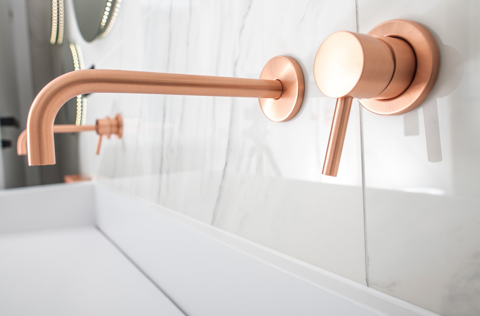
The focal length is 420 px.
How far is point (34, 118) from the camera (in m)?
0.295
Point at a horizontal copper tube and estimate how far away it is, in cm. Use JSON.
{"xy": [126, 84], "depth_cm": 31.6}
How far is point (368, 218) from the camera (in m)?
0.383
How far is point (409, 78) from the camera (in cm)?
32.2
